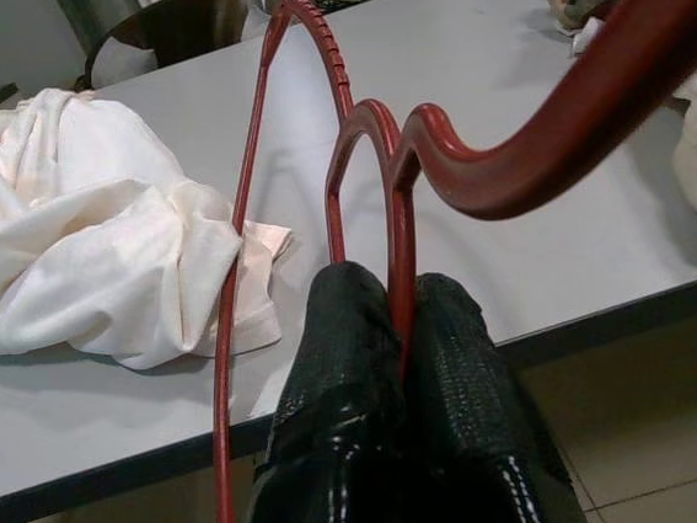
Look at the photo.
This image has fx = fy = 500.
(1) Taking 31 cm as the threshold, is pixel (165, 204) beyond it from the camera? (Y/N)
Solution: N.
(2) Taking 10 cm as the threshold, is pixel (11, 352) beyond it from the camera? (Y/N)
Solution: Y.
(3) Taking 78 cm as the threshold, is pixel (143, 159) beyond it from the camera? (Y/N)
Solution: N.
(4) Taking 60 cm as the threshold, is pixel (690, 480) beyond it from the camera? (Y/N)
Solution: Y.
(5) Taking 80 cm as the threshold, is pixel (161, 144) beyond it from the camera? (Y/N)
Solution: N.
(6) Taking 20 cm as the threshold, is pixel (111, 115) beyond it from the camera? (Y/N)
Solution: Y.
